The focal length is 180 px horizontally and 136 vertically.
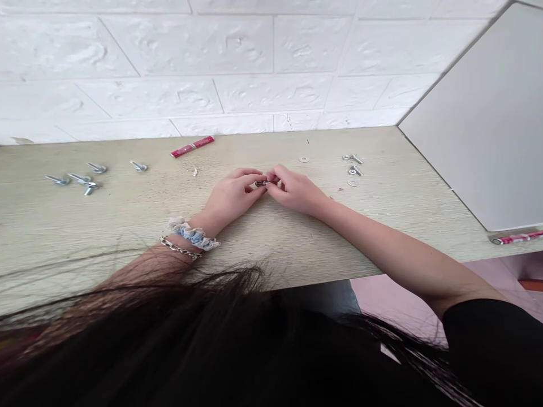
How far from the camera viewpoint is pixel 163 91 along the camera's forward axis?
30.5cm

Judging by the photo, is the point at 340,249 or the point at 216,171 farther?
the point at 216,171

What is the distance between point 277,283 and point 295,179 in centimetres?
19.5

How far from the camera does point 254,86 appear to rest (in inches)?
11.98

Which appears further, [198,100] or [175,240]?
[198,100]

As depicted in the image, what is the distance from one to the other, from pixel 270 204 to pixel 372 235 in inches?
6.55

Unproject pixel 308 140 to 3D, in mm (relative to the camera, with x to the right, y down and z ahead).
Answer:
(84, -185, 401)

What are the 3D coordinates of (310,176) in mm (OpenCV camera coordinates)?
(77, -69, 345)

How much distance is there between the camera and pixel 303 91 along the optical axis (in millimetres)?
322

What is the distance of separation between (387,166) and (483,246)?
23.9 cm

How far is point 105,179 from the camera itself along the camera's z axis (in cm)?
35.0

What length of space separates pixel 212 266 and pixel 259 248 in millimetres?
72

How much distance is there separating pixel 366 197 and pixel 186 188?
32.8 cm

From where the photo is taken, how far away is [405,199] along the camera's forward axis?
1.051 feet

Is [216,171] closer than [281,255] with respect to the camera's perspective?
No

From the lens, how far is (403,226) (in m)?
0.293

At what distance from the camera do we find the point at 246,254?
0.267m

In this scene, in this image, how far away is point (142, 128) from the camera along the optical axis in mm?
380

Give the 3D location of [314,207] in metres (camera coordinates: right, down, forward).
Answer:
(0.063, 0.008, 0.256)

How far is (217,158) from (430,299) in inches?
17.31

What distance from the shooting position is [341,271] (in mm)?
253
